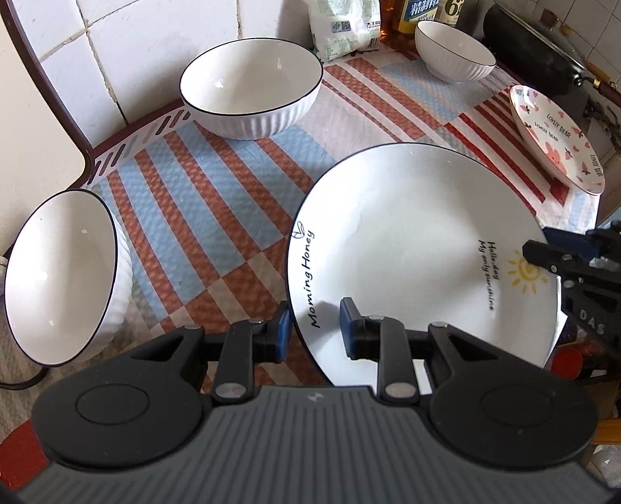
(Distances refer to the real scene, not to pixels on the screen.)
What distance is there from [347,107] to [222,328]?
236 millimetres

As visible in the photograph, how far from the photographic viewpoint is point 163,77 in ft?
0.756

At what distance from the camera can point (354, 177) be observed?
195 millimetres

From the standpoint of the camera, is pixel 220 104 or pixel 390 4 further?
pixel 390 4

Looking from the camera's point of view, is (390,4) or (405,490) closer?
(405,490)

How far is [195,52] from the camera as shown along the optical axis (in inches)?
9.13

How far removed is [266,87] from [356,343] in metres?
0.236

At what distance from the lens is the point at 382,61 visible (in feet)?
1.041

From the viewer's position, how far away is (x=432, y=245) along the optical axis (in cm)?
20.1

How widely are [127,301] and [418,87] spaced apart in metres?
0.364

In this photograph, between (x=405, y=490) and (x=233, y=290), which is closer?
(x=405, y=490)

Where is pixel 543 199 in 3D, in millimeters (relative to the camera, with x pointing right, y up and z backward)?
(267, 55, -258)

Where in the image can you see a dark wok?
(535,50)

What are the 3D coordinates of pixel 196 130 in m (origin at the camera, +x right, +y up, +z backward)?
(-0.110, 0.109, -0.241)

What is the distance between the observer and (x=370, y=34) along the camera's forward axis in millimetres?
289

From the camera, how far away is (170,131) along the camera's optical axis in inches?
9.39

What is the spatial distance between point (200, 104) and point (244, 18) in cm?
13.3

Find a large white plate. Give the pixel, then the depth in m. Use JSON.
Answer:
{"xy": [407, 233], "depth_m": 0.202}

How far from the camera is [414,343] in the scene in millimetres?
94
